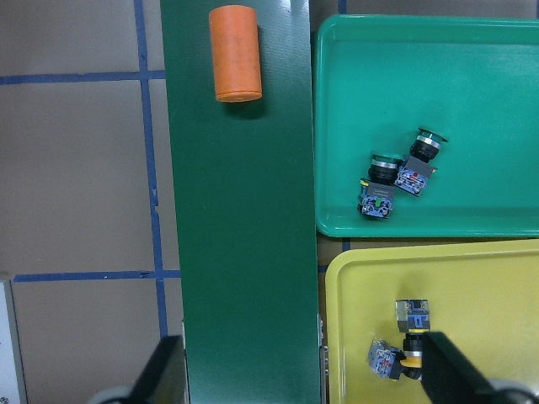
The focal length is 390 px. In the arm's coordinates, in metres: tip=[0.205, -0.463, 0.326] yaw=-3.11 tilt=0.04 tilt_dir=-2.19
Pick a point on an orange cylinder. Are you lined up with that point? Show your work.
Orange cylinder: pixel (232, 23)
Going straight down, the gripper lands at: (277, 237)
Gap right in the picture ≈ -0.037 m
Gap up in the picture ≈ 0.207 m
Picture right, in the arm's axes = (cos(yaw), sin(yaw)) = (cos(-3.11), sin(-3.11)) = (-1.000, -0.032)
Picture up, in the arm's axes = (-sin(yaw), cos(yaw)) = (0.032, -1.000)
Move = gap right × picture right + gap up × picture up = -0.037 × (-1.000, -0.032) + 0.207 × (0.032, -1.000) = (0.044, -0.206) m
Goal = tip + move = (0.205, -0.463) + (0.044, -0.206) = (0.249, -0.669) m
Length of the move = √(0.044² + (-0.206)²) = 0.211 m
Lined up (within 0.02 m)? 0.211 ≥ 0.02, so no
